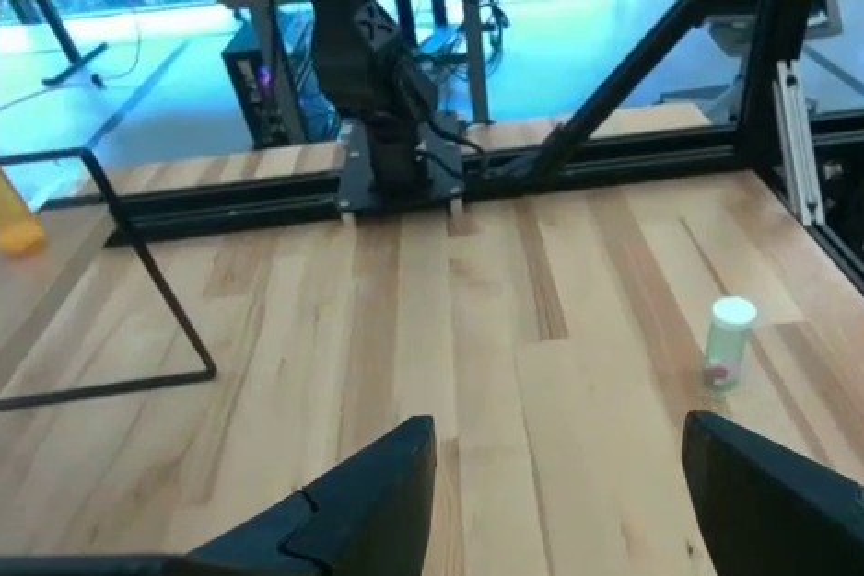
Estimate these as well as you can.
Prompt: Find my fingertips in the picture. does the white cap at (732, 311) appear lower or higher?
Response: higher

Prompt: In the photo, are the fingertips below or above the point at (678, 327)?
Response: below

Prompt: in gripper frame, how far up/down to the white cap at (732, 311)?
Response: down by 2.2 in

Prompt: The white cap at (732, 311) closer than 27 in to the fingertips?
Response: yes

